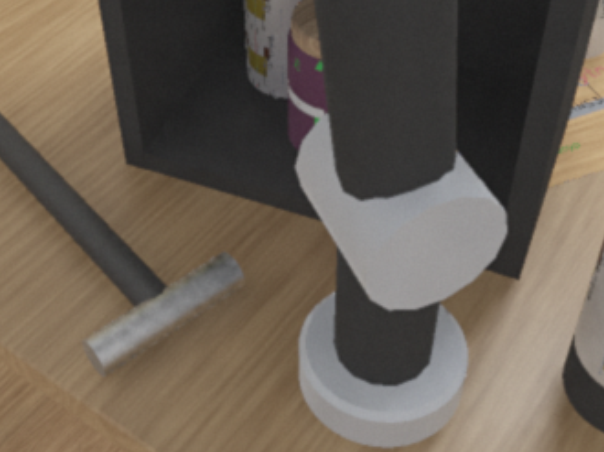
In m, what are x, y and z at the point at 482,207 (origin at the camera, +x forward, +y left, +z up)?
(0.468, -0.084, 0.009)

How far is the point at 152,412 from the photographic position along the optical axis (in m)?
0.608

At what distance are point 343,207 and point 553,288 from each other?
248 mm

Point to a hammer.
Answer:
(105, 247)

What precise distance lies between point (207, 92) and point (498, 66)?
0.232 metres

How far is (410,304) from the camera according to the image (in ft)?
1.645

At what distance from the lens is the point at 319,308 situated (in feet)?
2.024

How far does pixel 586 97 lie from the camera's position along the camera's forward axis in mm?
802

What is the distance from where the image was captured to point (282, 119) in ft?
2.488

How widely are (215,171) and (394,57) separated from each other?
34.2 centimetres

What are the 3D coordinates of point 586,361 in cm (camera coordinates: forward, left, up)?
(58.0, -16.1, -7.6)

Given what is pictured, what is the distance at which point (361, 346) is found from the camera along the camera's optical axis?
56.0 centimetres

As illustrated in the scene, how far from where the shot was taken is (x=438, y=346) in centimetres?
59.9

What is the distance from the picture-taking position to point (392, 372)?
0.570 meters
